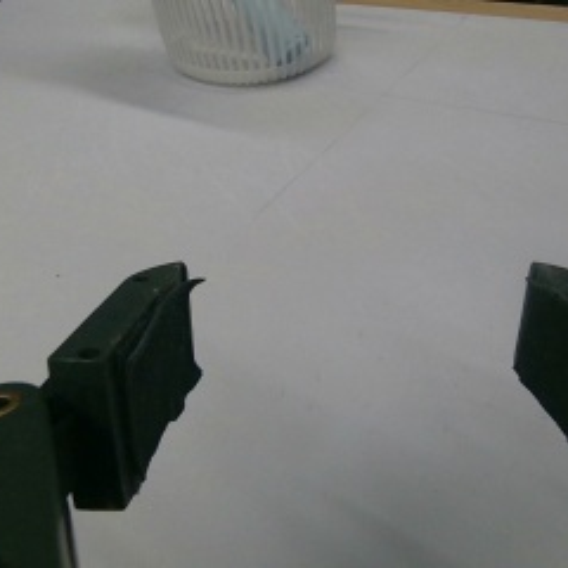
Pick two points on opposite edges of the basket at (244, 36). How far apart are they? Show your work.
Real size ~ 11.5 cm
Edge pixels: (164, 43), (334, 43)
Size in pixels = 334 - 164 = 170 px
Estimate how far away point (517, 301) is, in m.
0.187
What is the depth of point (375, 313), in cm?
18.9
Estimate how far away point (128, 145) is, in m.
0.298
